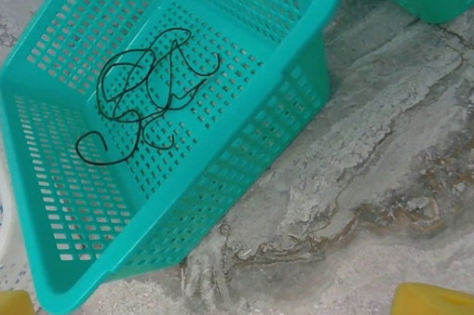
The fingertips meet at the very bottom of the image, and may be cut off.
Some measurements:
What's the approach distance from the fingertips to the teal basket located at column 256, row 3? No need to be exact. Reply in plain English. Something like 23cm.
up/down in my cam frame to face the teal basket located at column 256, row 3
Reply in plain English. It's up.
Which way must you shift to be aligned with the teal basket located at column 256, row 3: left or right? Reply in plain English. From what I can see, right.
